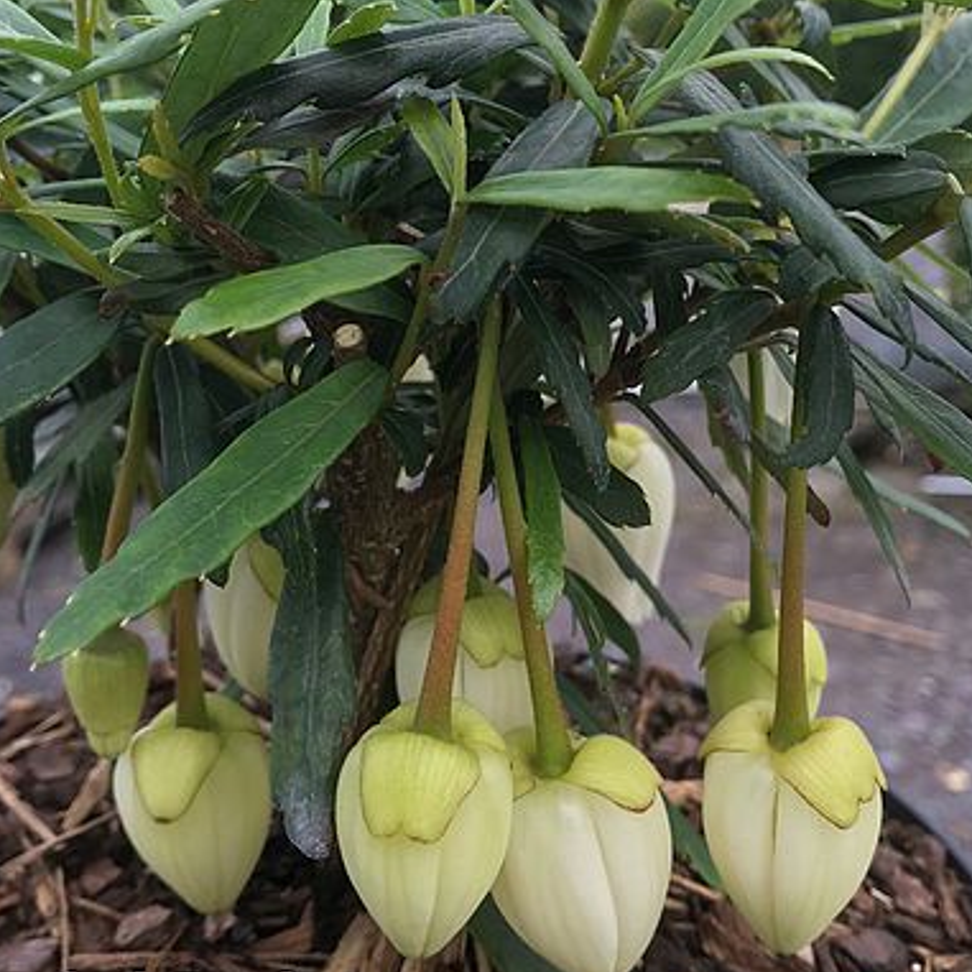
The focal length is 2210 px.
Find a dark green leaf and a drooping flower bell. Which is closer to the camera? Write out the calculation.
Dark green leaf: pixel (223, 506), depth ≈ 23.6 cm
Drooping flower bell: pixel (588, 858), depth ≈ 26.4 cm
Comparison: 23.6 < 26.4
Closer to the camera: dark green leaf
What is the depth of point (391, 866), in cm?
25.2
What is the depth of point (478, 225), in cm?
24.1
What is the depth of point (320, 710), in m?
0.270
